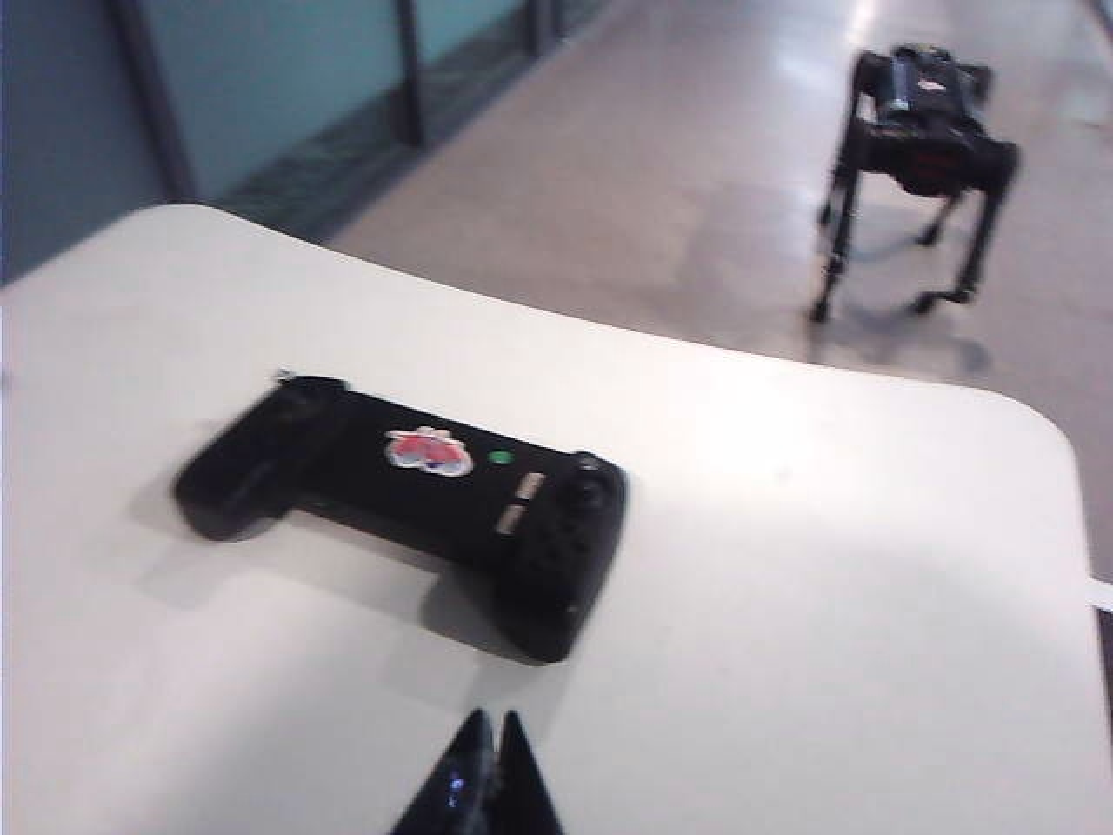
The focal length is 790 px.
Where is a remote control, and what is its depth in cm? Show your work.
Pixel: (512, 508)
Endpoints: (226, 431), (605, 571)
Size in pixels = sqrt((605 - 226)**2 + (571 - 431)**2) = 404 px
Physical size ~ 21.0 cm
Distance from the camera = focal length * physical size / size in pixels = 790 * 21.0 / 404 = 41.1 cm
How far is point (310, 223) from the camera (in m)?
2.00
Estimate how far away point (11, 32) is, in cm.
116.1
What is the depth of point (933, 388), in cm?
51.9
